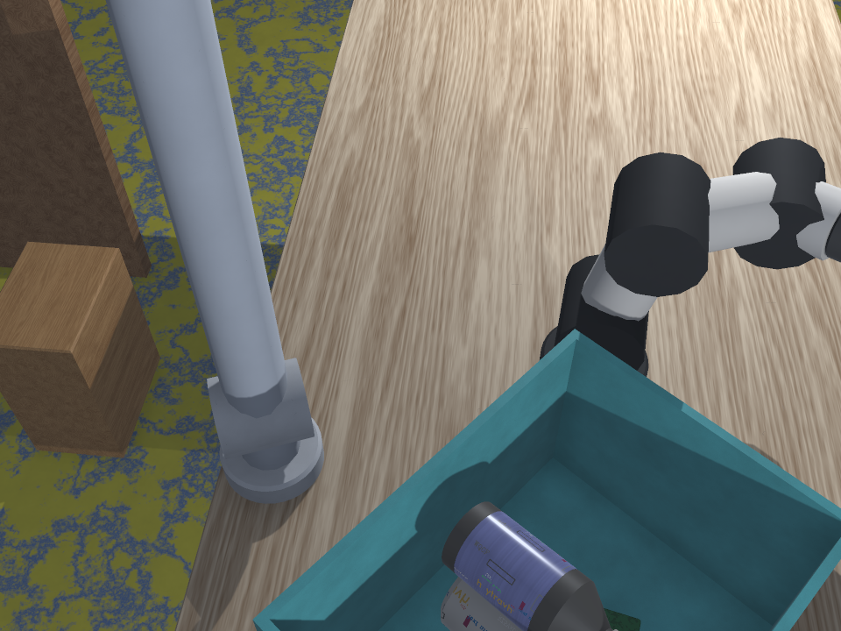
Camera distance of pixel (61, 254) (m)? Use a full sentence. Pixel (61, 254) appears at a camera distance of 1.92 m.
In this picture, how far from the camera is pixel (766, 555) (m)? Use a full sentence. The range from the camera to pixel (766, 555) is 0.84 m.
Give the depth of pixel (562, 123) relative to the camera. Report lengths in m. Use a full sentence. The camera sees pixel (562, 123) at a depth of 1.43 m.
